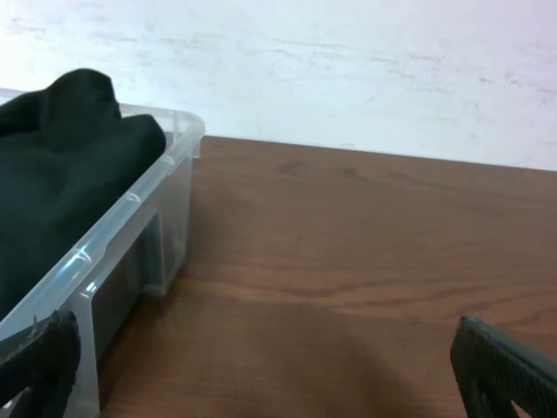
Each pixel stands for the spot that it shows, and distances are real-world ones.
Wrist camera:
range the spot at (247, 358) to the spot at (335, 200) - 255 mm
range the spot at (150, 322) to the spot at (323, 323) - 140 mm
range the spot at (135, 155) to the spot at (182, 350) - 148 mm
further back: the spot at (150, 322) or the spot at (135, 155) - the spot at (150, 322)
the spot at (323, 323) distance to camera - 313 mm
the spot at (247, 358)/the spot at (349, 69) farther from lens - the spot at (349, 69)
